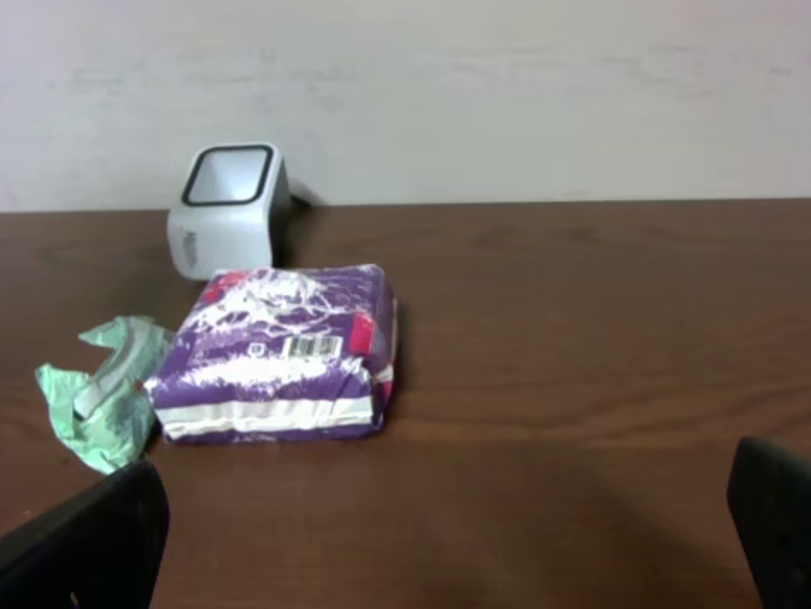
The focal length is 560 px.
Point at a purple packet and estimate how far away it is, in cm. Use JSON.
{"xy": [275, 373], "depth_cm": 30.1}
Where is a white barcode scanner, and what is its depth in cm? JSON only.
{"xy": [228, 214], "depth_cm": 46.8}
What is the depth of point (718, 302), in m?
0.429
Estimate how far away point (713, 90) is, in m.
0.538
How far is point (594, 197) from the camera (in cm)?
60.3
